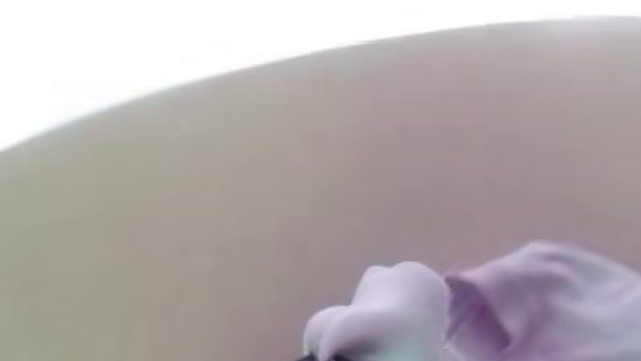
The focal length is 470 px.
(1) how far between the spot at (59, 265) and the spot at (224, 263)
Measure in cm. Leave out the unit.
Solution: 11.7
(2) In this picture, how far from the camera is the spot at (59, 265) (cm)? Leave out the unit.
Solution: 28.0
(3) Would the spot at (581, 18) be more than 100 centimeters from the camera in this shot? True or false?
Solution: false
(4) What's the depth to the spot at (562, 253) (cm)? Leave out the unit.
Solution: 26.1
